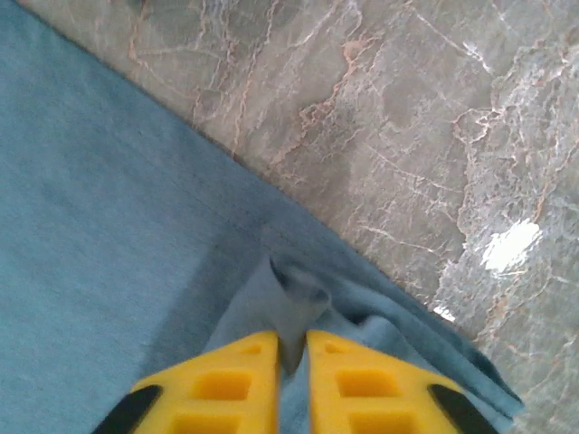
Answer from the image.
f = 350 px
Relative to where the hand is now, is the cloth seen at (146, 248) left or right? left
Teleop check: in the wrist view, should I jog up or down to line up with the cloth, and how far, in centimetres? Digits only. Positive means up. 0.6
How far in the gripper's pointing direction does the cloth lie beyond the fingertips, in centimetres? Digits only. 4.0
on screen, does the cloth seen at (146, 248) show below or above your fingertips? above
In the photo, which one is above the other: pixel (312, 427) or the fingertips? the fingertips
